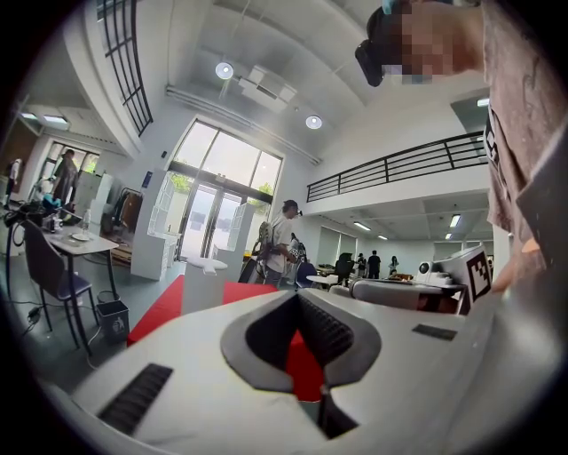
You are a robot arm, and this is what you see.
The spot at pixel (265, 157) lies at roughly 418 cm from the camera.
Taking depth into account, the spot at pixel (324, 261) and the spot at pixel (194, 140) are 618 cm apart.
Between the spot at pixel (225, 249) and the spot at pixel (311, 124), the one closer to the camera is the spot at pixel (225, 249).
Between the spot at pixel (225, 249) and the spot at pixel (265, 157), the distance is 323 cm.
